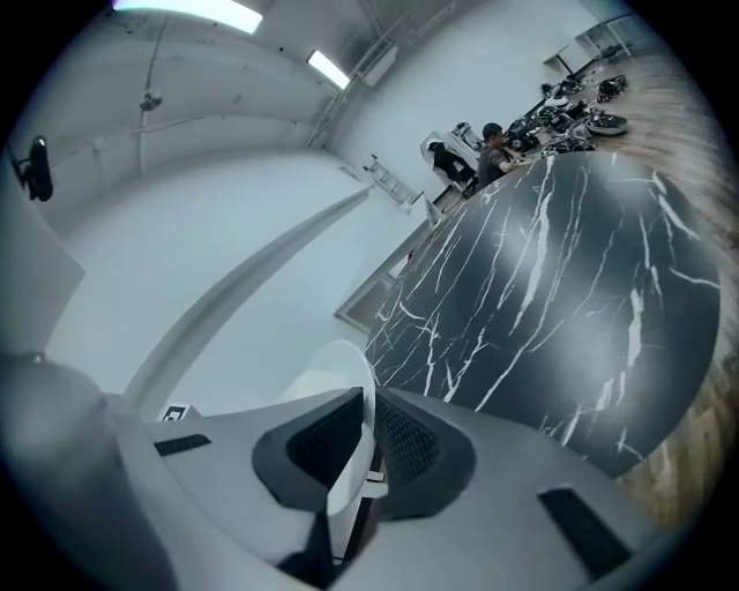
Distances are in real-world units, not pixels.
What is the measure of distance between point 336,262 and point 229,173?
57.68 inches

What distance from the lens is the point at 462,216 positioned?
51.0cm

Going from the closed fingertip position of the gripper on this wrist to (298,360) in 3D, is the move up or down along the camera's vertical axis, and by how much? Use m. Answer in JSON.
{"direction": "down", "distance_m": 0.338}

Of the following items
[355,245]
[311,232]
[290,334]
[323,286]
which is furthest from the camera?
[355,245]

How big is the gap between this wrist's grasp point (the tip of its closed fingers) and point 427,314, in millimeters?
305

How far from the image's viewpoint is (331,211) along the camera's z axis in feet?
6.975

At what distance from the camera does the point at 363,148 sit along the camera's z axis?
10.236ft

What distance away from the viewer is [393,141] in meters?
2.896

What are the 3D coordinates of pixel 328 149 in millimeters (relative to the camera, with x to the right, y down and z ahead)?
(-957, -3434, 3241)

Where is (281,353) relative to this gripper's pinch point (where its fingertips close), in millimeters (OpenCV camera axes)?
(-535, 285, 864)

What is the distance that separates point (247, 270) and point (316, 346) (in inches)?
28.74

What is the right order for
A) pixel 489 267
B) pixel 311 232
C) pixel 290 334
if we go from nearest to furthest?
pixel 489 267, pixel 290 334, pixel 311 232

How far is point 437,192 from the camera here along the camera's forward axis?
3.410 meters

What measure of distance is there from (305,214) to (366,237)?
3.107ft

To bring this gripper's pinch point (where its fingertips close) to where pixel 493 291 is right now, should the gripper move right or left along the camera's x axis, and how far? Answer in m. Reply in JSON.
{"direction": "right", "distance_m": 0.212}

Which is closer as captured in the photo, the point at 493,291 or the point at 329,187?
the point at 493,291

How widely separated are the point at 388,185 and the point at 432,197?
1.044 meters

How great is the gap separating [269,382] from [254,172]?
2071 millimetres

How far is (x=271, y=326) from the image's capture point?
1.020 metres

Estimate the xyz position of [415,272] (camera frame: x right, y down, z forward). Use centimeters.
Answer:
(15.2, -8.6, 57.4)

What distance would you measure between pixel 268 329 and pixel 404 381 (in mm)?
981

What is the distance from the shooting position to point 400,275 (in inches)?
26.88

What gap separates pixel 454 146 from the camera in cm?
155.4

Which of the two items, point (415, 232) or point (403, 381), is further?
point (415, 232)

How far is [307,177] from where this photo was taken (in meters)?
2.033

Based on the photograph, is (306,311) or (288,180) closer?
(306,311)

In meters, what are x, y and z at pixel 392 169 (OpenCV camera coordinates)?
(0.482, -2.851, 3.311)
